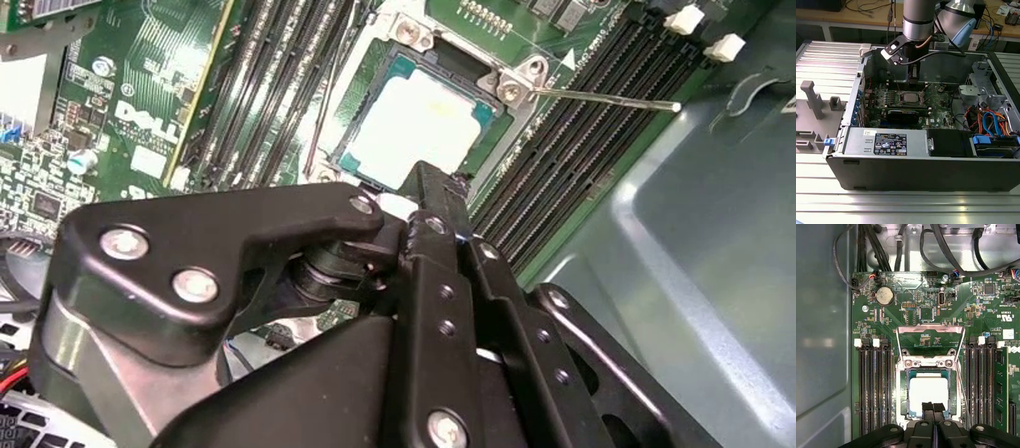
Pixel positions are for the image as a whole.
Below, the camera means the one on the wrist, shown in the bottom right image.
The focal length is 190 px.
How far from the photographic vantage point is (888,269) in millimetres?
233

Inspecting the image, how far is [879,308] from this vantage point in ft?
0.726

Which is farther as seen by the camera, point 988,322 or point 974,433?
point 988,322

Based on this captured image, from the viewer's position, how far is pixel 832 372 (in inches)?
7.19

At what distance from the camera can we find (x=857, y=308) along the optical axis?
22.3 cm

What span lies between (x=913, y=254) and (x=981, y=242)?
0.087 metres

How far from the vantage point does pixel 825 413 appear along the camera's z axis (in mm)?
168

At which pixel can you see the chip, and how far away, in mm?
[928,395], 205 mm

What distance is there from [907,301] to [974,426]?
0.502 feet

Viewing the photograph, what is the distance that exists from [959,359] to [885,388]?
9.2 cm

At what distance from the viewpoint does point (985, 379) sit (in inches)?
8.14

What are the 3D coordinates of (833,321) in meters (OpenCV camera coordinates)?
(-0.072, -0.014, 0.184)

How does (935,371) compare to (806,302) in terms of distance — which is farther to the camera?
(935,371)

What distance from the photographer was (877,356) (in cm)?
21.7

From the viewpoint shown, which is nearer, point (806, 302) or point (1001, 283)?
point (806, 302)

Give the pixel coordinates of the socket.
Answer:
[903, 395]

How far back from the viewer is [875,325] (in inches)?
8.71

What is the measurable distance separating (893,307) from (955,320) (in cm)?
7.5

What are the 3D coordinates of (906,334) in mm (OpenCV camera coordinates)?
(-2, -1, 215)
